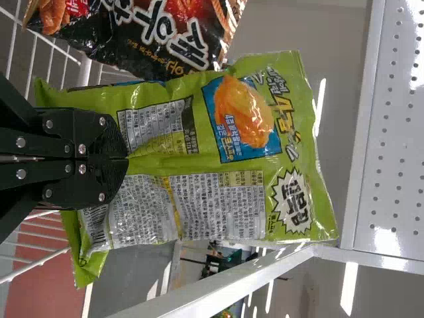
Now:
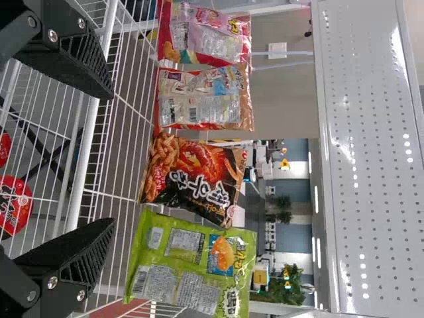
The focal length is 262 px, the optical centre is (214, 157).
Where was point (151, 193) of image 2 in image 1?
[53, 14]
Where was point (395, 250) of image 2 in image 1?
out of view
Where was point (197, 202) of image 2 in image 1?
[149, 53]
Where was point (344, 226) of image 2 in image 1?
[385, 128]
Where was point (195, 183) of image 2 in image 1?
[148, 14]
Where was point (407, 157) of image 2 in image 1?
out of view
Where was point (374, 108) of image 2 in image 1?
out of view
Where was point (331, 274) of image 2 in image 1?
[352, 197]
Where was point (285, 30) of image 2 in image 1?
out of view
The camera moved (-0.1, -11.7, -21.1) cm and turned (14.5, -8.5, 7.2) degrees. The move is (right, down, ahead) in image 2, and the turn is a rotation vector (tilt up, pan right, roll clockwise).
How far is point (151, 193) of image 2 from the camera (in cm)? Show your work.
Same point in image 1: (53, 14)
Lens distortion: small
With the camera's turn undone = (53, 14) rotated by (-14.5, 8.5, -7.2) degrees = (103, 113)
Disparity in y = 113 - 193 = -80 px
Pixels from centre = 113 - 157 = -44 px
Depth = (focal length * move down - pixels from centre * move ahead) / disparity = (262 * (-11.7) - (-44) * (-21.1)) / (-80) = (-3065.4 - 928.4) / (-80) = -3993.8 / (-80) = 49.9 cm
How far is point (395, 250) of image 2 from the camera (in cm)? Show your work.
Same point in image 1: out of view, so can't triangulate
Depth ≈ 45.4 cm
